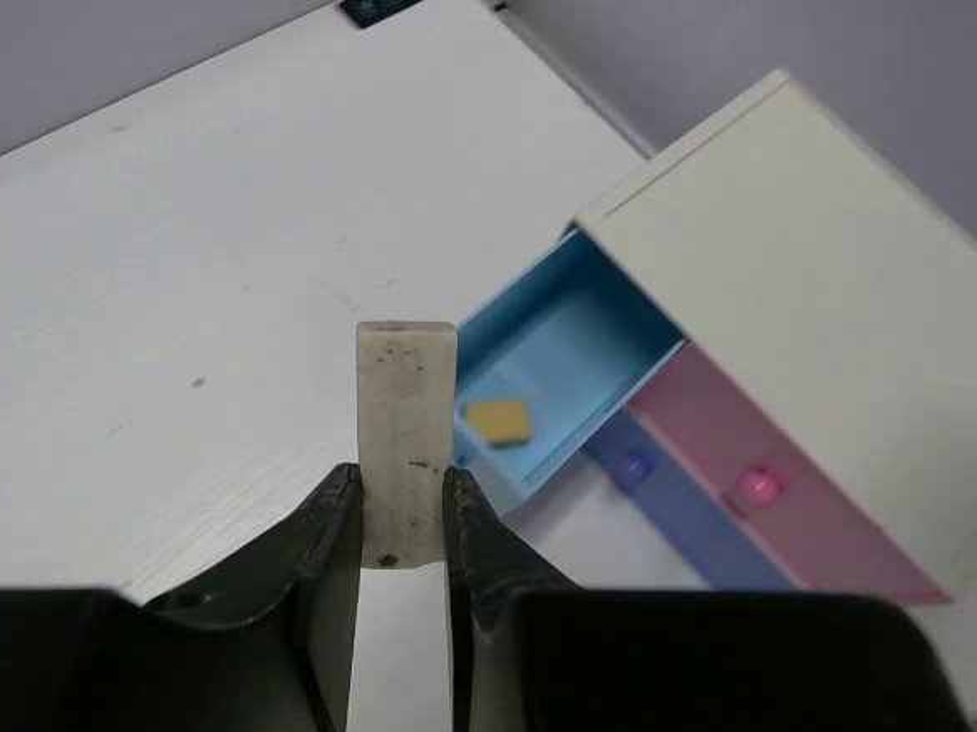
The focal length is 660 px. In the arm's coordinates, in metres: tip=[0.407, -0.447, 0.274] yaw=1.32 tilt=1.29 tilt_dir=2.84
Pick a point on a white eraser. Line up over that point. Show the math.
White eraser: at (406, 419)
Where the gripper would land: (404, 482)
Error right in the picture: about -0.002 m
Error up in the picture: about 0.008 m
Picture right, in the arm's axes = (cos(yaw), sin(yaw)) = (cos(1.32), sin(1.32)) = (0.248, 0.969)
Picture up, in the arm's axes = (-sin(yaw), cos(yaw)) = (-0.969, 0.248)
Move = error right * picture right + error up * picture up = -0.002 * (0.248, 0.969) + 0.008 * (-0.969, 0.248) = (-0.008, 0.000) m
Goal = tip + move = (0.407, -0.447) + (-0.008, 0.000) = (0.399, -0.447) m
Distance to move = sqrt((-0.008)^2 + 0.000^2) = 0.008 m
Lined up before the move (within 0.02 m)? 0.008 < 0.02, so yes
